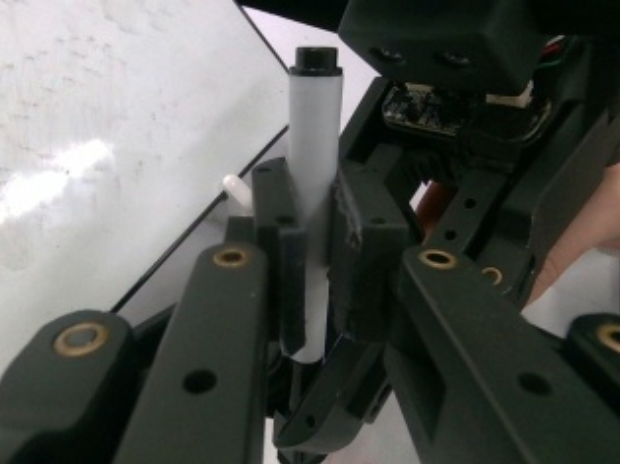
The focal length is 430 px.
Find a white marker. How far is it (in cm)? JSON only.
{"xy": [313, 73], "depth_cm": 9.2}
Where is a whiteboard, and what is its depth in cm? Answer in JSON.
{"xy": [65, 113], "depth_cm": 20.0}
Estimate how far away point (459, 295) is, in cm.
6.9
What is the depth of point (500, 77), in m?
0.094
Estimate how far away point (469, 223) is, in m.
0.107
